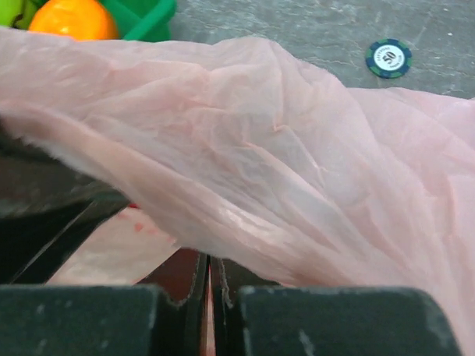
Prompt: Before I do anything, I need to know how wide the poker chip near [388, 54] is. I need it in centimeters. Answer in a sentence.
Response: The breadth of the poker chip near [388, 54] is about 4.1 centimeters.

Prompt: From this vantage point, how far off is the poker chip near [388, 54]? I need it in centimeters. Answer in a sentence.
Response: Measured from the camera, the poker chip near [388, 54] is 30.6 centimeters away.

